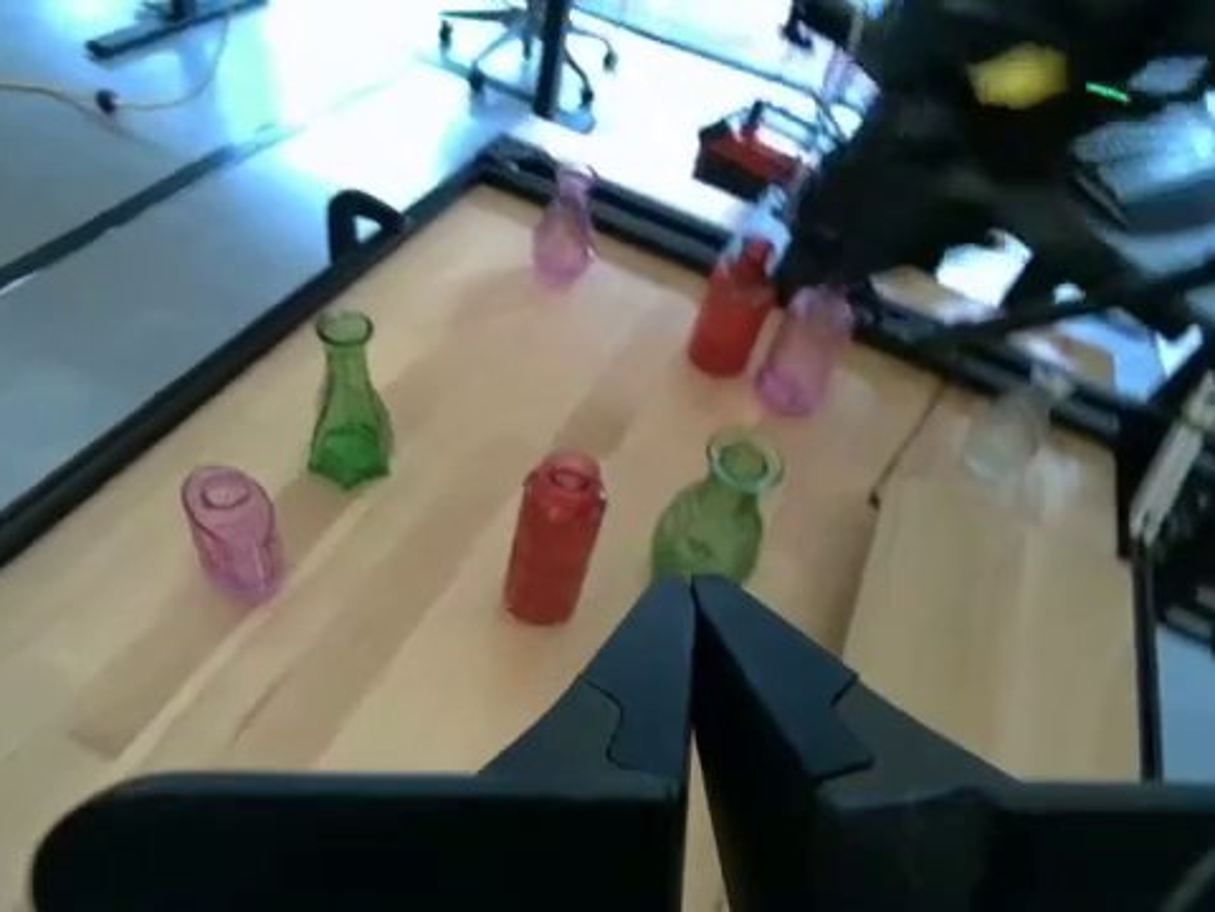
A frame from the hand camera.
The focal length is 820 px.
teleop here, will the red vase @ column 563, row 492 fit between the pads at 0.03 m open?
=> no
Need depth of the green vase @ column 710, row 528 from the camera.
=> 0.53 m
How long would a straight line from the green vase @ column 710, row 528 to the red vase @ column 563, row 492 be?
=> 0.11 m
